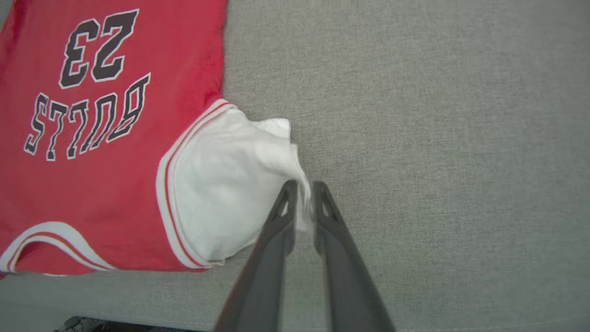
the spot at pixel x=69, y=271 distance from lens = 179 mm.
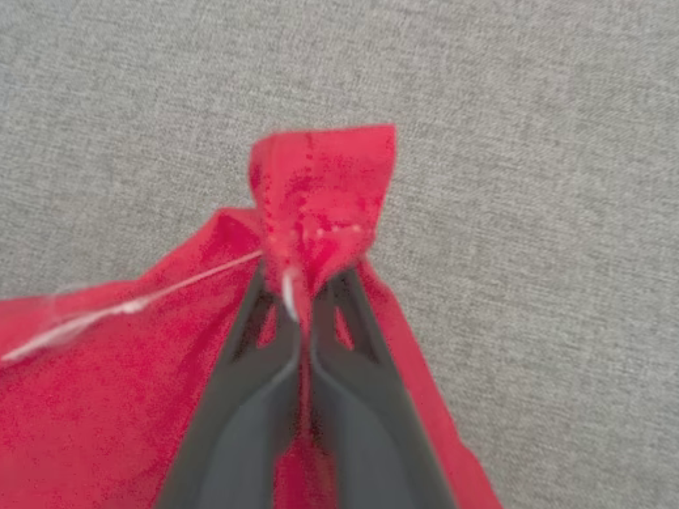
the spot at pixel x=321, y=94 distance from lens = 196 mm.
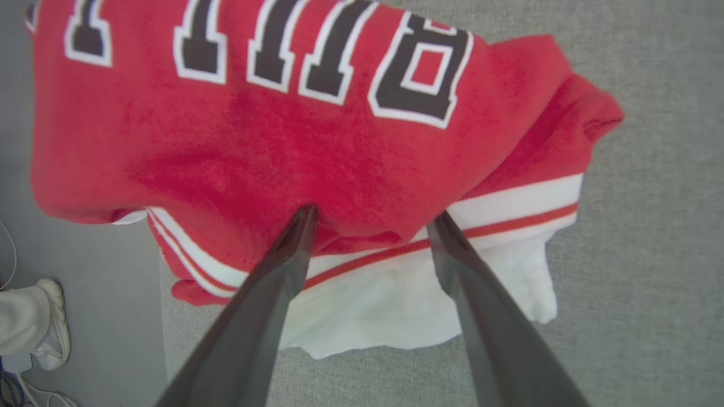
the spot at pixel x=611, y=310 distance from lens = 103 mm.
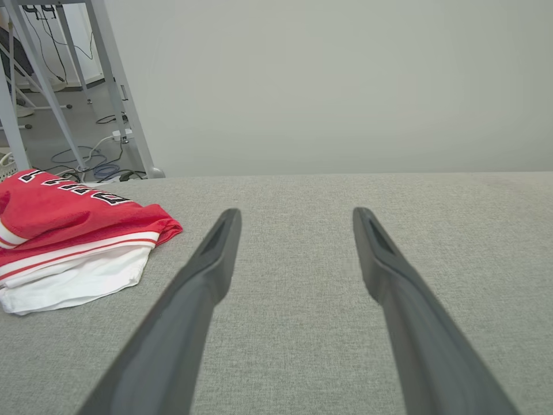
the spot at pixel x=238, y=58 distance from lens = 574 mm.
